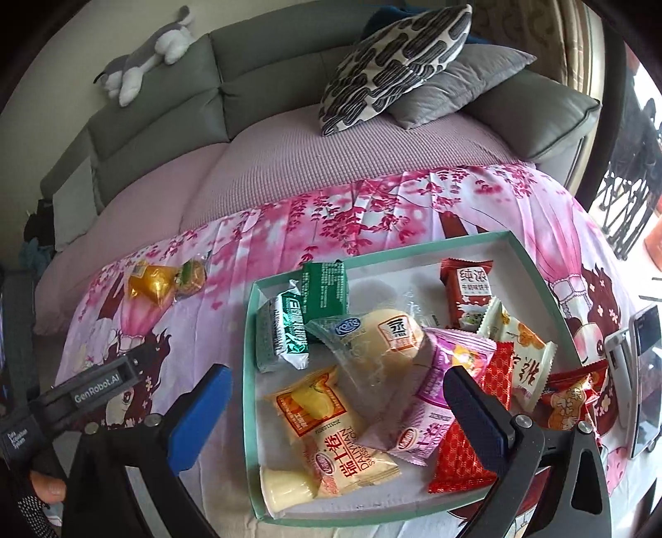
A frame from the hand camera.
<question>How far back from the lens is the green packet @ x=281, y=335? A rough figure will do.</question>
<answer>8 in.</answer>
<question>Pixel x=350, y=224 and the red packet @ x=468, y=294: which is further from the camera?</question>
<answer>Pixel x=350, y=224.</answer>
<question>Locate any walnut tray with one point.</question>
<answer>Not found.</answer>
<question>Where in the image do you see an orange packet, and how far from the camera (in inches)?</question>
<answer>x=151, y=284, 12 in</answer>
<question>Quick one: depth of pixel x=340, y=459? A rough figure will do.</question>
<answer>6 in.</answer>
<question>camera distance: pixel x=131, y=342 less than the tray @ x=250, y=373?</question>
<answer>No.</answer>
